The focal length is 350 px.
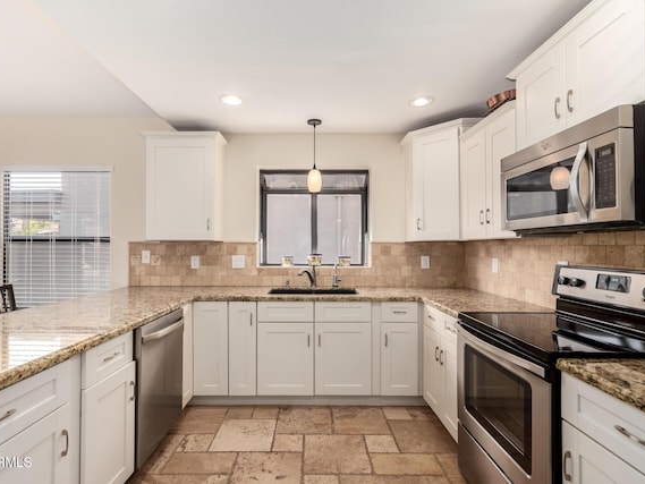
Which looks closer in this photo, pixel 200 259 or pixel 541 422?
pixel 541 422

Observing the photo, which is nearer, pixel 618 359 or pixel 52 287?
pixel 618 359

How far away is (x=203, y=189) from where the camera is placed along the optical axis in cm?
302

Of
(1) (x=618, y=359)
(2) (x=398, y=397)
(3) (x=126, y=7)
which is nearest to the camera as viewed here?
(1) (x=618, y=359)

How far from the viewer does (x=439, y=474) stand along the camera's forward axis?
77.8 inches

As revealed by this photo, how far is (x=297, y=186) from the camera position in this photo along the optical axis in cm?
354

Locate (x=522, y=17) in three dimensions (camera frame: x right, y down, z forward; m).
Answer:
(0.95, -1.07, 1.70)

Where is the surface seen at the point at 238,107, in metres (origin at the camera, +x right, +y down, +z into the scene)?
(-0.66, -1.05, 2.74)

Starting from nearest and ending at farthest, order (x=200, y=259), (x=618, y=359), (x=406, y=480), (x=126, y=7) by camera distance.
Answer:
(x=618, y=359) < (x=126, y=7) < (x=406, y=480) < (x=200, y=259)

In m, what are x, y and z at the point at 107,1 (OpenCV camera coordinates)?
(-0.95, -1.06, 1.53)

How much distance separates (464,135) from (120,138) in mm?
3069

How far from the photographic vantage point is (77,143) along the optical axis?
3302 millimetres

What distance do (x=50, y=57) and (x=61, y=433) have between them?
7.43 ft

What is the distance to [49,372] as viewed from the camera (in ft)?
4.02

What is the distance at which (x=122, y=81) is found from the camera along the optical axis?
2280mm

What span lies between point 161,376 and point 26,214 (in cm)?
244

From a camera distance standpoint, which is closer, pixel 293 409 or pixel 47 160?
pixel 293 409

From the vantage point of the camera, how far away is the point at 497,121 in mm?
2276

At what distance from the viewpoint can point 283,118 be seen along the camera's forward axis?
2.99 m

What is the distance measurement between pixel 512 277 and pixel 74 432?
106 inches

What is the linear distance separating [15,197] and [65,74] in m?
1.59

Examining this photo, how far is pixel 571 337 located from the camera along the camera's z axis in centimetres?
144

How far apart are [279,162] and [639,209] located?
2747mm
